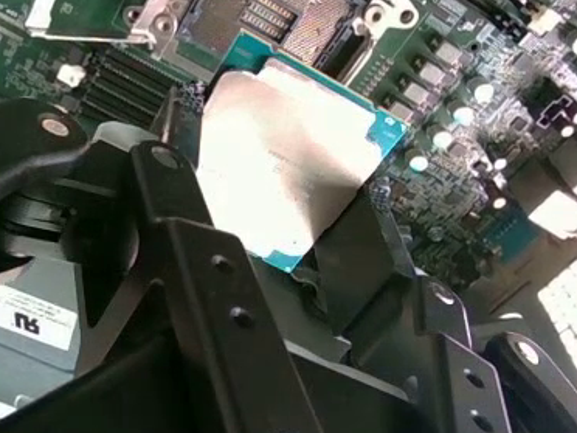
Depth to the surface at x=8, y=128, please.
9.3 cm
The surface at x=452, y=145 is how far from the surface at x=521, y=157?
3.3 cm
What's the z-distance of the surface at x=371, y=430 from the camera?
8.4 cm
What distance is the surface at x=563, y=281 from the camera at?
27.9 cm
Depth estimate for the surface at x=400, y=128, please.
15.0 cm
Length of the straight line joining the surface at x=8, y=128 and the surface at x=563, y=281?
25.1 cm
